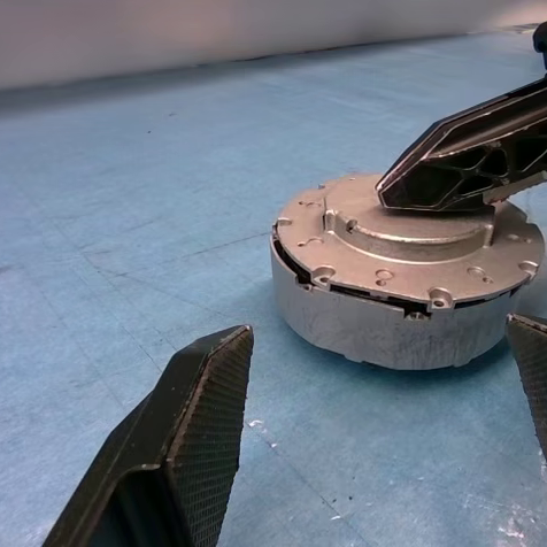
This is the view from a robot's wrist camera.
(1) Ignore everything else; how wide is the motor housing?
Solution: about 0.048 m
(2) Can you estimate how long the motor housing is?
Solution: about 0.079 m
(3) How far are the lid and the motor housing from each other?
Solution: about 0.026 m
